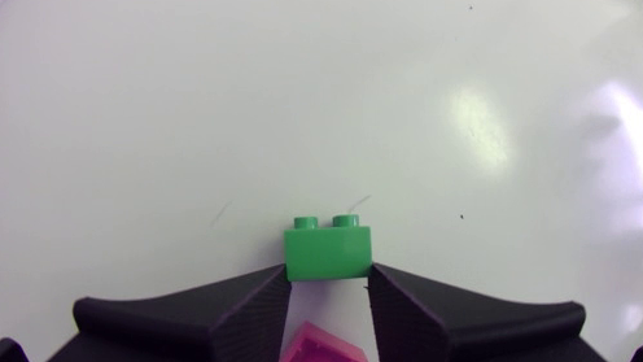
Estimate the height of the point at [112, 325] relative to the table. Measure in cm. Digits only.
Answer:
9.5
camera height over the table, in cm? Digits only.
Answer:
13.8
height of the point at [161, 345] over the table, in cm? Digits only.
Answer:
9.4
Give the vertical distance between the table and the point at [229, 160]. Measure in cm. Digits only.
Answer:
0.0
